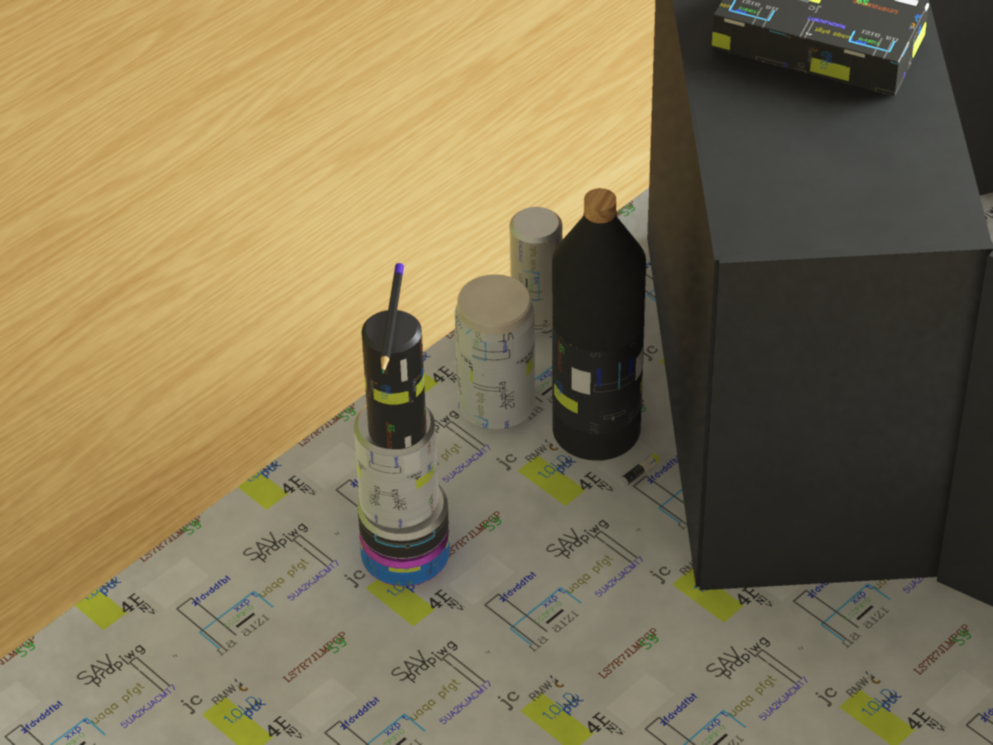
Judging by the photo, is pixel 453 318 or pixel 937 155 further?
pixel 453 318

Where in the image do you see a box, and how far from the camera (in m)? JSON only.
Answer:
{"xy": [827, 37], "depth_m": 2.479}

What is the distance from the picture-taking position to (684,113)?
8.287ft

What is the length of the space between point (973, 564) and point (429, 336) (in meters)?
1.567

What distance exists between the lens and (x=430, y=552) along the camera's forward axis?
265.1cm

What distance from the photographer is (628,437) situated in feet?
9.077

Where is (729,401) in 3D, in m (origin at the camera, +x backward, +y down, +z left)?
(-2.469, 0.025, -0.204)

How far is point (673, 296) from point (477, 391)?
214 millimetres

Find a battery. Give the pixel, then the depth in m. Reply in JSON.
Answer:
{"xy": [640, 468], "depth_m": 2.752}

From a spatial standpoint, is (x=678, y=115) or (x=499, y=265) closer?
(x=678, y=115)

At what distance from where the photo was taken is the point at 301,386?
4004mm

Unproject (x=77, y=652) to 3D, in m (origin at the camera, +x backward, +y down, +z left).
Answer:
(-2.621, 0.260, 0.389)

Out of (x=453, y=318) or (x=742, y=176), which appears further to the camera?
(x=453, y=318)

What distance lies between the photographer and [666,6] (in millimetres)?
2639

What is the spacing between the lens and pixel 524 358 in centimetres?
274.0

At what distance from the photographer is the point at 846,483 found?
255.9 cm

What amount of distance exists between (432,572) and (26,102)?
198.8 cm

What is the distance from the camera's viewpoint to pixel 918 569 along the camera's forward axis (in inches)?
104.59

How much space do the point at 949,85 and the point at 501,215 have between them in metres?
1.788
